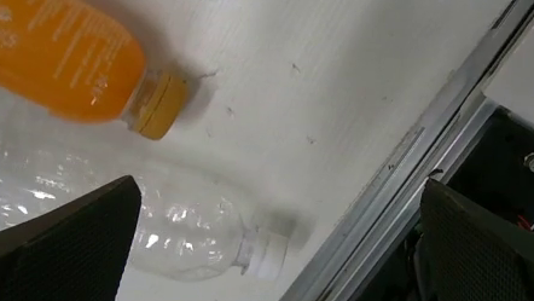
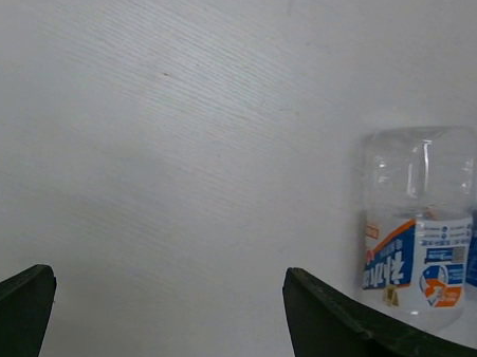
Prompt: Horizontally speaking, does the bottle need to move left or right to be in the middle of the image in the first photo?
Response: right

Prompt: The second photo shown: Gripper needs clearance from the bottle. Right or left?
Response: left

